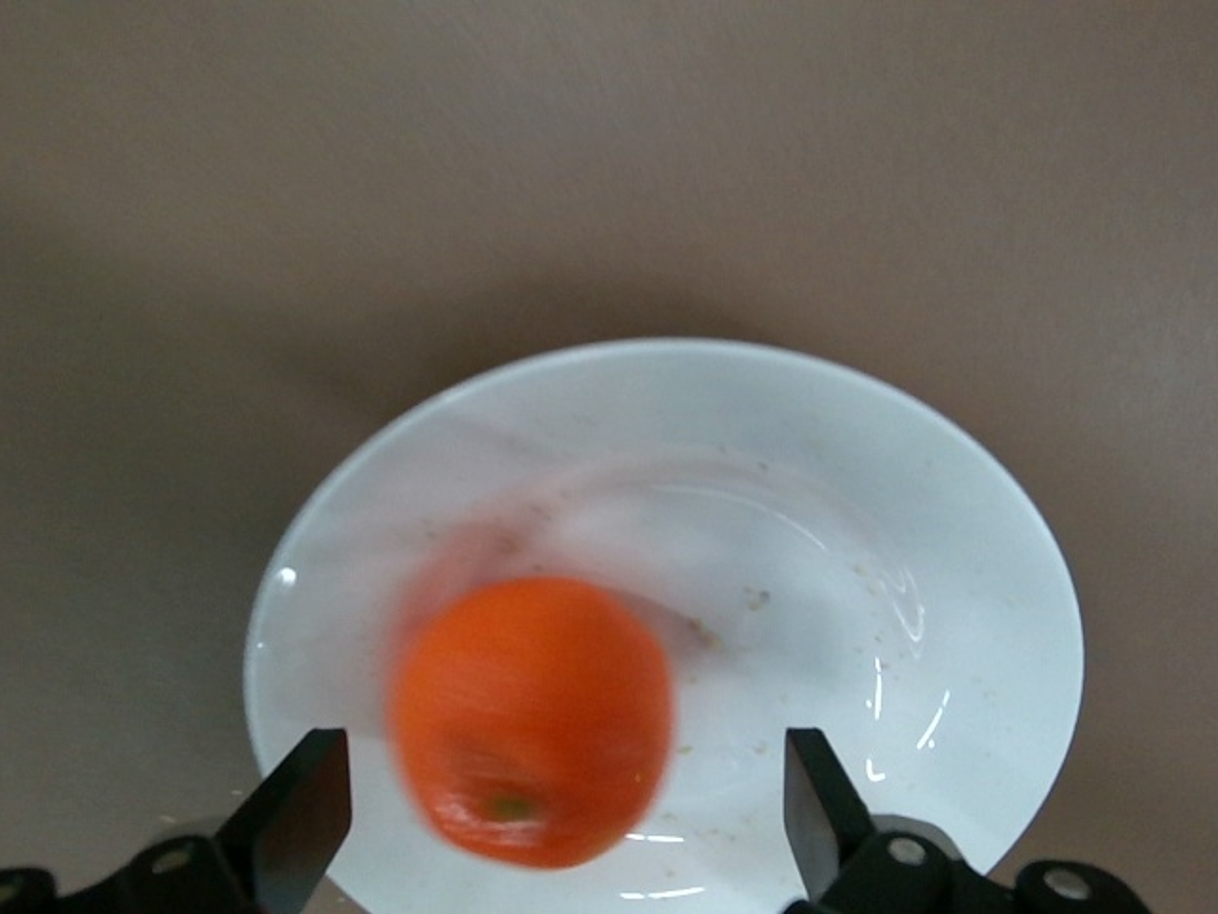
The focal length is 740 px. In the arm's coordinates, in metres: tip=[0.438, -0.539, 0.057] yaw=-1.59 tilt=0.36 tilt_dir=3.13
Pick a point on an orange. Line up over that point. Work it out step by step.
Orange: pixel (530, 695)
Spot straight below the gripper: (574, 655)
Error right in the image ≈ -0.011 m
Error up in the image ≈ -0.006 m
Image right, in the arm's axes = (cos(yaw), sin(yaw)) = (cos(-1.59), sin(-1.59)) = (-0.019, -1.000)
Image up, in the arm's axes = (-sin(yaw), cos(yaw)) = (1.000, -0.019)
Move = error right × image right + error up × image up = -0.011 × (-0.019, -1.000) + (-0.006) × (1.000, -0.019) = (-0.006, 0.011) m
New position = tip + move = (0.438, -0.539) + (-0.006, 0.011) = (0.432, -0.528) m
Distance to move = √((-0.006)² + 0.011²) = 0.013 m
Already lined up (within 0.02 m)? 0.013 < 0.02, so yes
